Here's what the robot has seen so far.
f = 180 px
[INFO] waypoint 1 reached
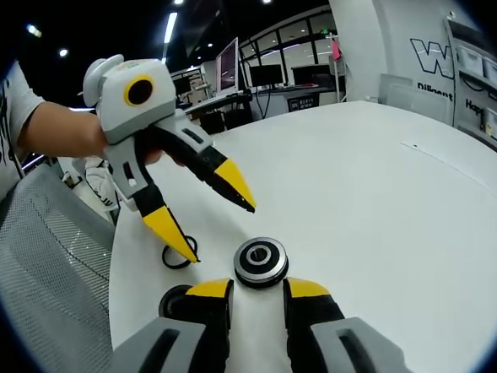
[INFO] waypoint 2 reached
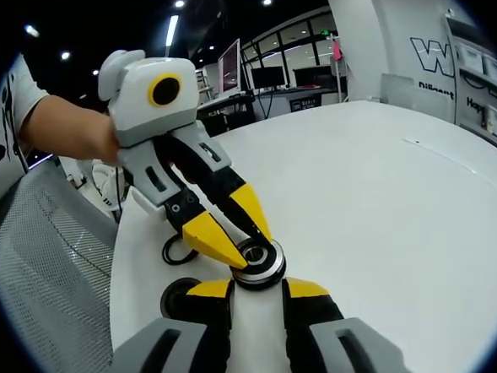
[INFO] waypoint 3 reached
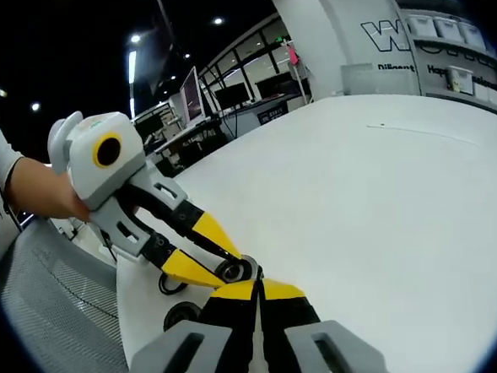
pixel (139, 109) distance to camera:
434.4 centimeters
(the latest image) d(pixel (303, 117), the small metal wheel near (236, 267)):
59.7 centimeters
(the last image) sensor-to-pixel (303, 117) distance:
59.4 centimeters
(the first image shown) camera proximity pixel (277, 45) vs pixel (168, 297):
pixel (168, 297)
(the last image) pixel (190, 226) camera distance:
13.6 centimeters
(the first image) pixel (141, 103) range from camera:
11.7 centimeters
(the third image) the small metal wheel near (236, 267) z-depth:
13.2 centimeters
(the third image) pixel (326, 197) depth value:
19.3 centimeters
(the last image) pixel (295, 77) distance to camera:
217.0 centimeters
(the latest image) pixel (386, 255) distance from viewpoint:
10.1 centimeters
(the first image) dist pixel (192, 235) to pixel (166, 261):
4.2 centimeters
